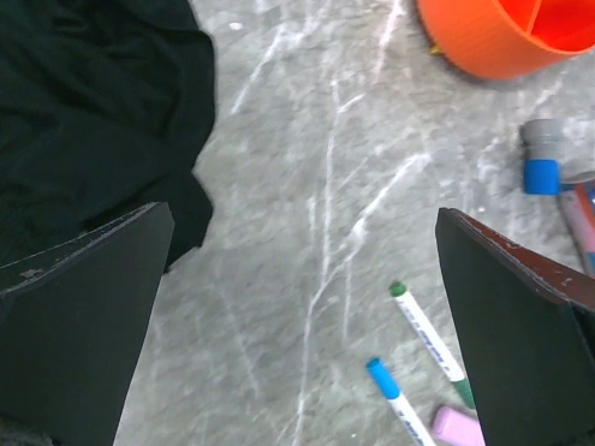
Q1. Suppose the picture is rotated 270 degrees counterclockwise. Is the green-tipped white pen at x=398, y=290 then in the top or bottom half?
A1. bottom

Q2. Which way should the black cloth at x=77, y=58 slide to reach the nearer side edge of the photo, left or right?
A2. left

